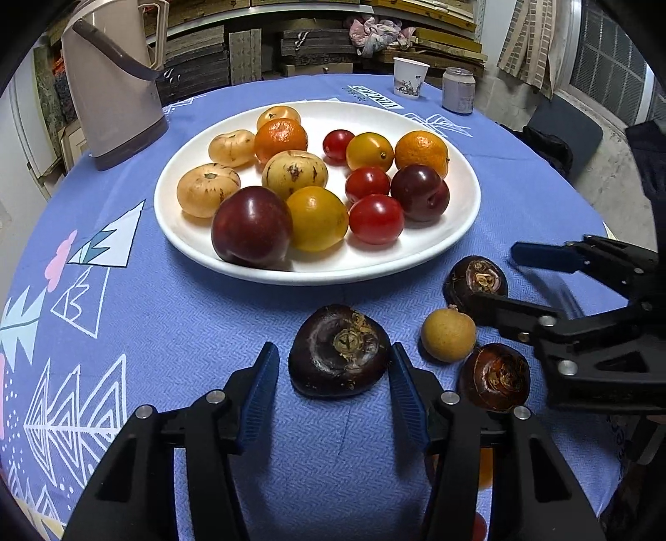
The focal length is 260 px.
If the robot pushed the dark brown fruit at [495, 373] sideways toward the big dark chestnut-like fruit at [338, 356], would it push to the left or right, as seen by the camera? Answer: left
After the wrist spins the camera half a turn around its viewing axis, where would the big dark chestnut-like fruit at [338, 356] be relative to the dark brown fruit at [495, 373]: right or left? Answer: right
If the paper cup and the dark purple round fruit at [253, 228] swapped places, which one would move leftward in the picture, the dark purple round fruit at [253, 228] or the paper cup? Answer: the paper cup
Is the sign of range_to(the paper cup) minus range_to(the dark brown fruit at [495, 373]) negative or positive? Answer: positive
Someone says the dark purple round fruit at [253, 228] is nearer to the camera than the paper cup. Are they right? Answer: yes
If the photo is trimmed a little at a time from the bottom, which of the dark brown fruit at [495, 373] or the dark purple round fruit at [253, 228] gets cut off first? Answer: the dark brown fruit
